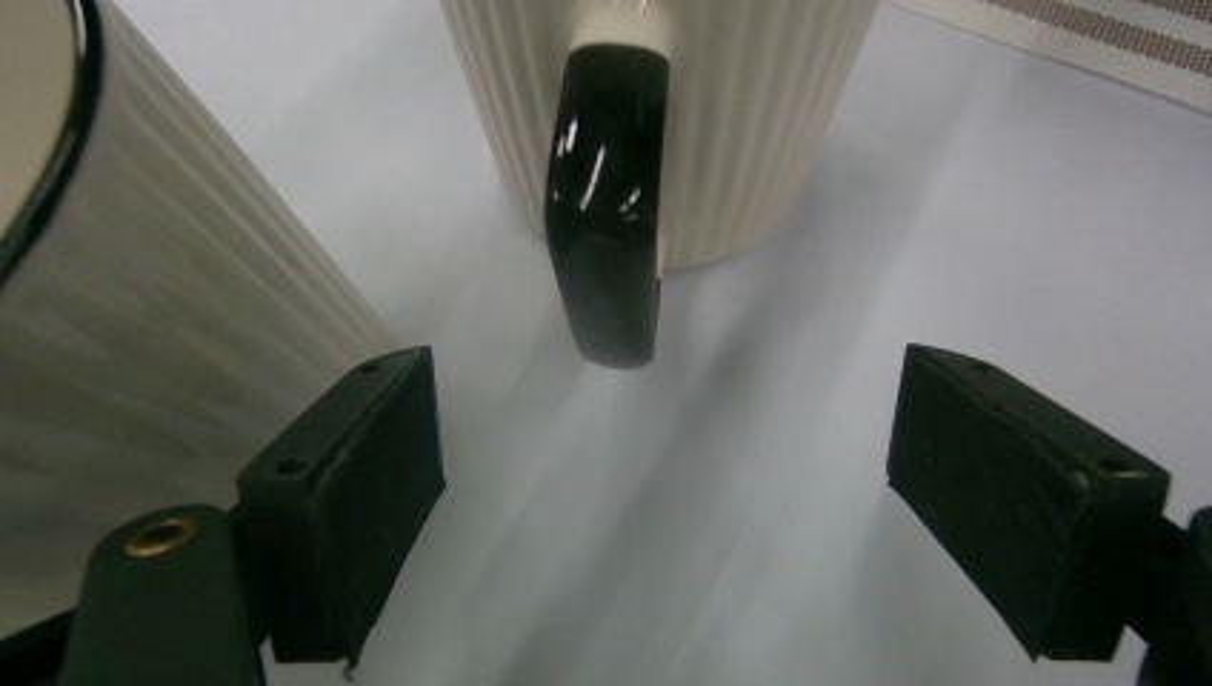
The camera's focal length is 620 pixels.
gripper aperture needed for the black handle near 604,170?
1.4 centimetres
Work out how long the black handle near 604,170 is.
4.9 centimetres
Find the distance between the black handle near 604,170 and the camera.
7.9 centimetres
